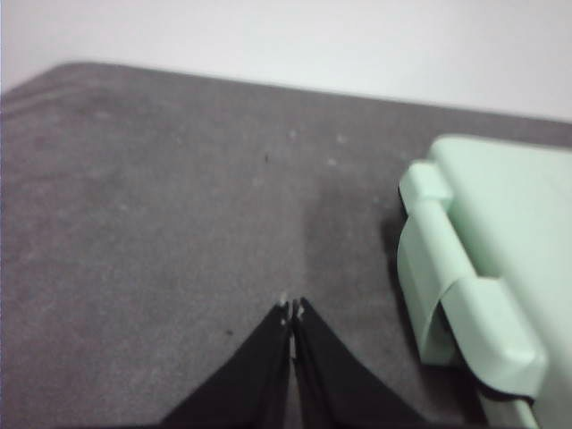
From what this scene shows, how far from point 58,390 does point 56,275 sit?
0.090m

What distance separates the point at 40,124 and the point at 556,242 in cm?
50.1

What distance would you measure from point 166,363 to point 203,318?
3.7 cm

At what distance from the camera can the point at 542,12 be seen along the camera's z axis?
61.9cm

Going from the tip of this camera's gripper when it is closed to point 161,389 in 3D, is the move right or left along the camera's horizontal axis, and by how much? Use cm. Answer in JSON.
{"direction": "left", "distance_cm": 7.2}

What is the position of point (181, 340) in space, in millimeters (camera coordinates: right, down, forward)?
(-67, 76, 247)

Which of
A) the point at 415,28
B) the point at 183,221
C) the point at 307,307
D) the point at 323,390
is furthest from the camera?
the point at 415,28

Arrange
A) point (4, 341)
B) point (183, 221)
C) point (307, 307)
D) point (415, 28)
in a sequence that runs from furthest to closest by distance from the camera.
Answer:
1. point (415, 28)
2. point (183, 221)
3. point (4, 341)
4. point (307, 307)

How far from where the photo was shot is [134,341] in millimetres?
242

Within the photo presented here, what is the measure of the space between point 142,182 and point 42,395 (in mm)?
214

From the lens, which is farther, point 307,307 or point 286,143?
point 286,143

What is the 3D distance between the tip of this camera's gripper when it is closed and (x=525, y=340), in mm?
109

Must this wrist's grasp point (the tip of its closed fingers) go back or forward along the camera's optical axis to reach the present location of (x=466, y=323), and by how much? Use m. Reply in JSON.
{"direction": "forward", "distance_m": 0.065}

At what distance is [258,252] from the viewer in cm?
32.1

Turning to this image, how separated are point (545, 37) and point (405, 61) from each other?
0.714ft

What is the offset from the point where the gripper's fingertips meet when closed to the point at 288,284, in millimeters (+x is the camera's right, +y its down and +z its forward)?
(-4, 21, 173)

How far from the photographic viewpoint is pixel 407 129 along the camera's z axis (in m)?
0.585

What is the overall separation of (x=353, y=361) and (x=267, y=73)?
0.652m

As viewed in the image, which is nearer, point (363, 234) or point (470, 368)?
point (470, 368)

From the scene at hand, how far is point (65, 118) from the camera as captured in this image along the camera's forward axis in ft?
1.572

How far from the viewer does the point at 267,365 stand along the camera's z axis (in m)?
0.083

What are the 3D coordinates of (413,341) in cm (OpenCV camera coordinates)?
(7.9, 8.3, 26.7)

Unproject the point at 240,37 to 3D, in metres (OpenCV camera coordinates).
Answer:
(-0.082, -0.281, 0.647)

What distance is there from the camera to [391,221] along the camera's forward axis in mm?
381

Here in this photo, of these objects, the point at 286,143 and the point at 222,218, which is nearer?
the point at 222,218

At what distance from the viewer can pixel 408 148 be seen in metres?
0.527

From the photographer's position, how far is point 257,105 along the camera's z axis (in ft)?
1.949
